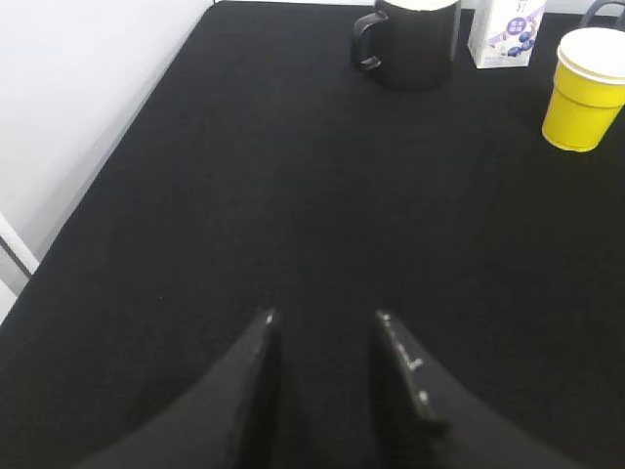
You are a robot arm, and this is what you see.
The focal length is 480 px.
Please report the distance between the lens and the yellow cup at pixel (585, 93). approx. 38.4 cm
Is it the case that point (154, 397) lies farther from the camera than point (44, 224)? True or false? false
i need the depth for point (494, 361) approx. 29.8 cm
